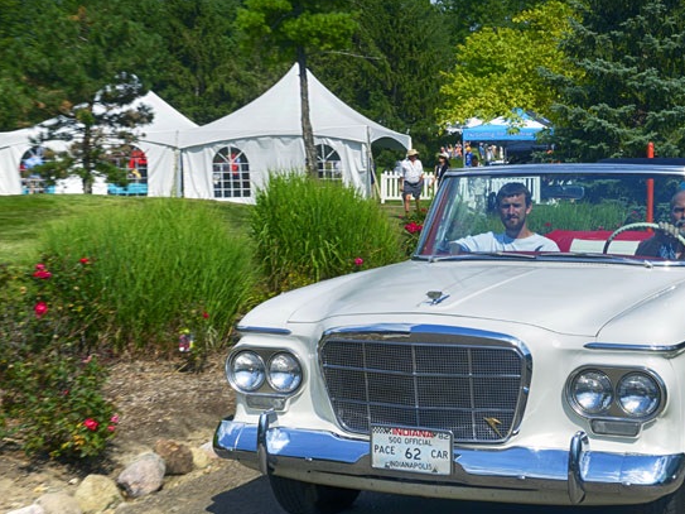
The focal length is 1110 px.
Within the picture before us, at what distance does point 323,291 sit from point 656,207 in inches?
73.3

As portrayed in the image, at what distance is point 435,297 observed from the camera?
5040mm

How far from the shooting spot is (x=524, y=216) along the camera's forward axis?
626cm

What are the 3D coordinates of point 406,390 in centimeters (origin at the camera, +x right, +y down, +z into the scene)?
(28, 57, 478)

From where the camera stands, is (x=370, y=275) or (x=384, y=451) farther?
(x=370, y=275)

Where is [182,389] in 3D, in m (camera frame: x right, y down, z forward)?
(-1.15, 0.96, 8.24)

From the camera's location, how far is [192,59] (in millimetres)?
61455

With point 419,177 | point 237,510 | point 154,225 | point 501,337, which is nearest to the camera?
point 501,337

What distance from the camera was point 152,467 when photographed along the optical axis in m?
6.53

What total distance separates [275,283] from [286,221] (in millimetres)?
630

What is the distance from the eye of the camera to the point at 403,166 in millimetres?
30817

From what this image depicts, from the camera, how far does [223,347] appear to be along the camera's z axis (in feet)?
30.5

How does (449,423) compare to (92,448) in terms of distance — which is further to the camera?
(92,448)

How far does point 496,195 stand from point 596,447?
2.23 m

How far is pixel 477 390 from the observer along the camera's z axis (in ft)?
15.2

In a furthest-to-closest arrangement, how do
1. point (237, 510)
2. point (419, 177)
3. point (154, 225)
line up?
1. point (419, 177)
2. point (154, 225)
3. point (237, 510)

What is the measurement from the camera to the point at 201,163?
34.4 metres

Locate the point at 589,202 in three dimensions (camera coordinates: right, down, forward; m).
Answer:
(1.38, -0.30, 6.10)

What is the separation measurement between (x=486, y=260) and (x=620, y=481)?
2.06m

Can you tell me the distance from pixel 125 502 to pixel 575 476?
2.91m

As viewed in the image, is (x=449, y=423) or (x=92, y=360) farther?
(x=92, y=360)

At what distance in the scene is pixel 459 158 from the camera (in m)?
39.4

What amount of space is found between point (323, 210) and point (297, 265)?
24.9 inches
